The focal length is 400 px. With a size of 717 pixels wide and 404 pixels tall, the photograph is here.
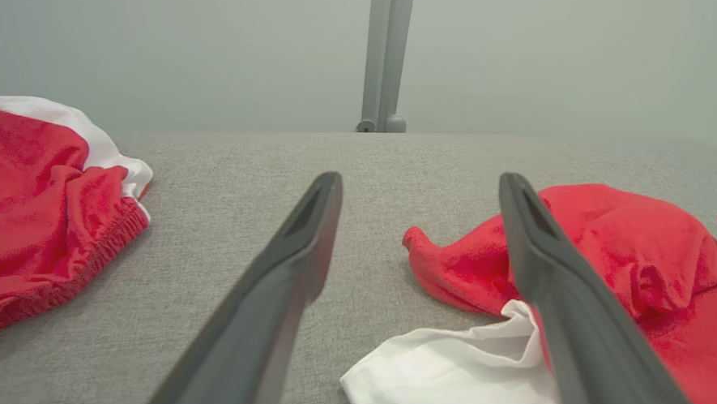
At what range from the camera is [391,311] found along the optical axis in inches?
9.42

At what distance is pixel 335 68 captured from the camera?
2.223 feet

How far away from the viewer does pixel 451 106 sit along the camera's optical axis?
2.522 feet

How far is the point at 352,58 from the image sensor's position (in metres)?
0.671

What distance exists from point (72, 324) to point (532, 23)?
0.766m

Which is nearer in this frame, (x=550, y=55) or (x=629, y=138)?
(x=629, y=138)

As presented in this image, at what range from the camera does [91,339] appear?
21.7 centimetres

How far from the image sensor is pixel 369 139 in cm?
42.5

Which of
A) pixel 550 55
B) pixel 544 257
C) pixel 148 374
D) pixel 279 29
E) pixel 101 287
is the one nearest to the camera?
pixel 544 257

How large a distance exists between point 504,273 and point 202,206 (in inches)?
8.51

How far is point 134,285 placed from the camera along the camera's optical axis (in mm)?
244

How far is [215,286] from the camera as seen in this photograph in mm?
247

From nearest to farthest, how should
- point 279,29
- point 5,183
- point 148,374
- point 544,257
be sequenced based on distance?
point 544,257
point 148,374
point 5,183
point 279,29

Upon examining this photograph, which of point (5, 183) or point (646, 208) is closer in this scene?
point (646, 208)

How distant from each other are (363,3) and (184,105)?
0.340 m

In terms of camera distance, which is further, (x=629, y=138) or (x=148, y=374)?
(x=629, y=138)

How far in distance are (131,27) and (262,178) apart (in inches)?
17.10

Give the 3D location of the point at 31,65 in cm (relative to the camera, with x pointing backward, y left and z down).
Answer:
(-60.9, 48.3, -20.2)

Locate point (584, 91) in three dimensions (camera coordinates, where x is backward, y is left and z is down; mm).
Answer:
(-781, -484, -236)

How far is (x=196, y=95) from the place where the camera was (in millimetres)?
672

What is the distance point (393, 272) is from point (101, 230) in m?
0.170

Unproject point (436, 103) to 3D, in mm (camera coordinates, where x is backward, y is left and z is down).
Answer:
(-761, -153, -195)

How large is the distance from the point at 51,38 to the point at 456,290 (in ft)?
2.236
